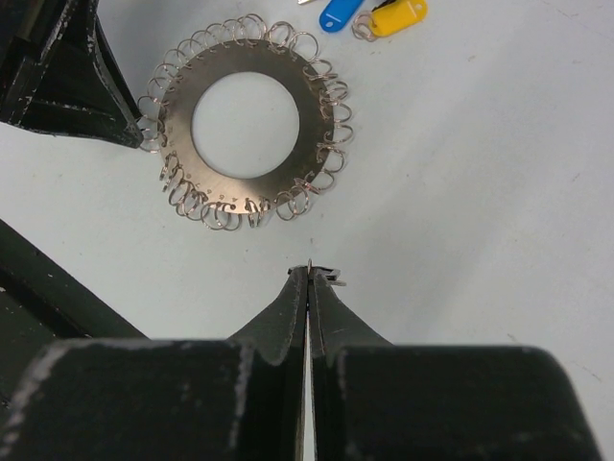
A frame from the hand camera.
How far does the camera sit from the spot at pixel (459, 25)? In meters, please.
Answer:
I'd estimate 0.291 m.
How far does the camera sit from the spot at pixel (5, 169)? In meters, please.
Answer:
I'd estimate 0.306 m.
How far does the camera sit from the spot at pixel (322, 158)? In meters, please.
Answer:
I'd estimate 0.288 m.
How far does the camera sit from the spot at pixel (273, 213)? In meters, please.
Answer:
I'd estimate 0.288 m.
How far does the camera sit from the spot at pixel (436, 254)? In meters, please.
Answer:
I'd estimate 0.278 m.
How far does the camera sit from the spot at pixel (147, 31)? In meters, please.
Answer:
I'd estimate 0.306 m.
